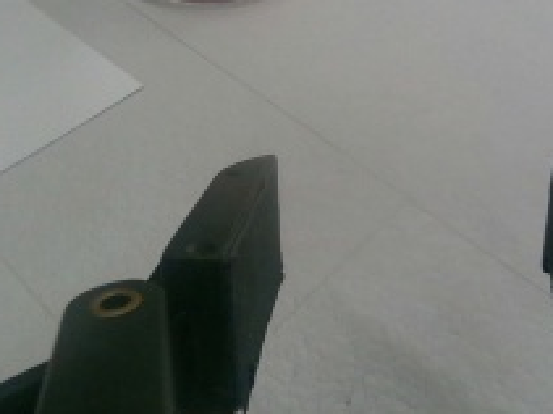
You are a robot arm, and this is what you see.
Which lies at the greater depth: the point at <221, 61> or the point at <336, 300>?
point at <221, 61>
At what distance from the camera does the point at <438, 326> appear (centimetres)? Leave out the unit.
14.6
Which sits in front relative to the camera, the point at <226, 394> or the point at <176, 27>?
point at <226, 394>
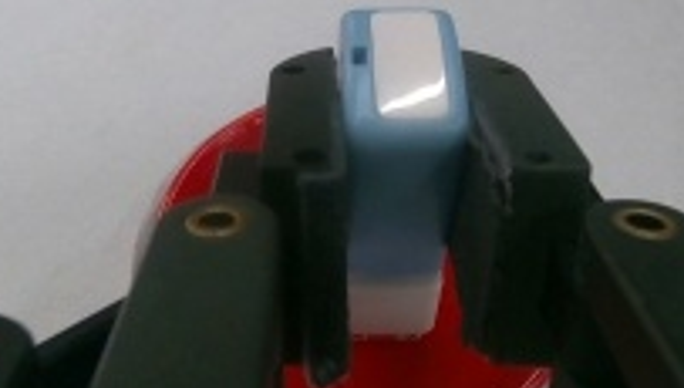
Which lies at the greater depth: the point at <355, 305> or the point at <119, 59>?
point at <119, 59>
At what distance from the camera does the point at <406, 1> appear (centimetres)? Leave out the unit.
19.4
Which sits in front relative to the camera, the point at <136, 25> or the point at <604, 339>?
point at <604, 339>
